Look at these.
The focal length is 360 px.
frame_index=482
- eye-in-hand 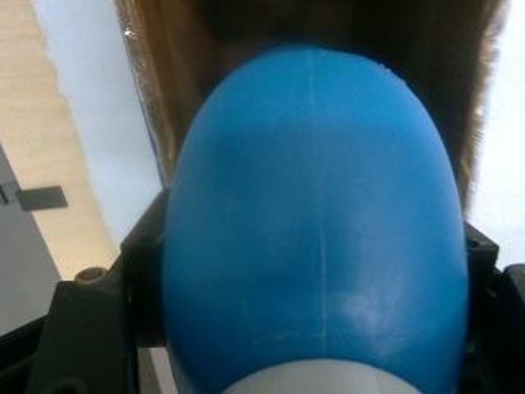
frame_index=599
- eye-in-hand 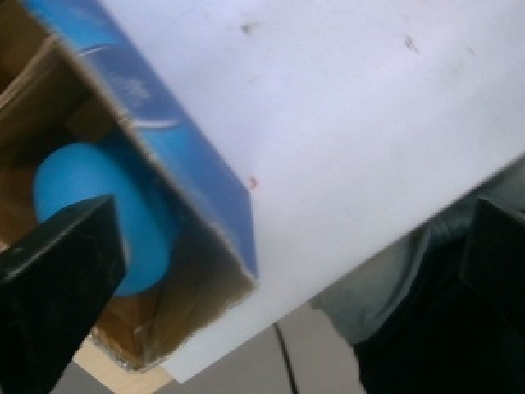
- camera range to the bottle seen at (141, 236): 17.5cm
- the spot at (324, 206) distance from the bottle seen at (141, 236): 22.1cm
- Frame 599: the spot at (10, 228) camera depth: 18.8cm
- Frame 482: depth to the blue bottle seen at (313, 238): 6.3cm
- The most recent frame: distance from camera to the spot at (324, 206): 36.0cm
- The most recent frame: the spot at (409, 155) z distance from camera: 35.1cm
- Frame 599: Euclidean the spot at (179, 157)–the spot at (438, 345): 41.9cm
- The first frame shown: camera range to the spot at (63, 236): 33.9cm
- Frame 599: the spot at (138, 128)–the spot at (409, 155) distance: 27.5cm
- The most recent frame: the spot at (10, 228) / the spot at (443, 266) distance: 48.1cm
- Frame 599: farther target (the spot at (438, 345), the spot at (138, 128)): the spot at (438, 345)
